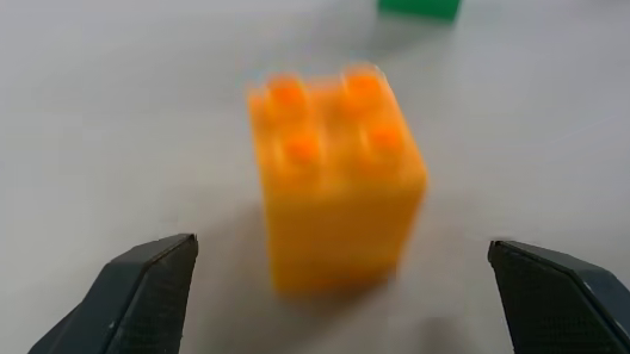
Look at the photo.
How long is the orange-yellow cube located at x=335, y=178, measured along its longest visible side?
[1] 225 mm [2] 485 mm [3] 48 mm [4] 104 mm

3

The orange-yellow cube located at x=335, y=178 — how wide is it in reality?
[1] 32 mm [2] 18 mm

1

